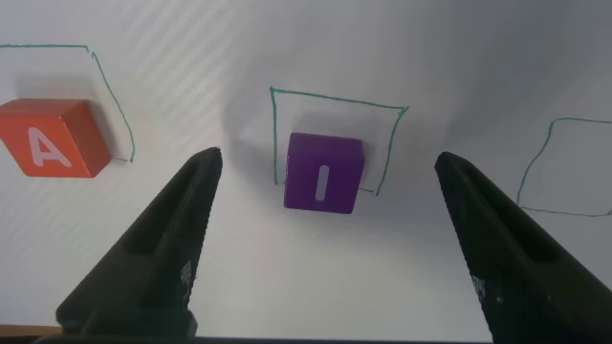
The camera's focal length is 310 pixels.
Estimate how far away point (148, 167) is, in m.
0.143
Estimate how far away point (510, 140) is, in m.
0.127
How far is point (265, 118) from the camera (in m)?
0.126
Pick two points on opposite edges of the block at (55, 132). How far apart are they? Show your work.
Physical size ≈ 3.2 cm
Edges: (54, 176), (56, 99)
Size in the image = √((56 − 54)² + (176 − 99)²) = 77 px
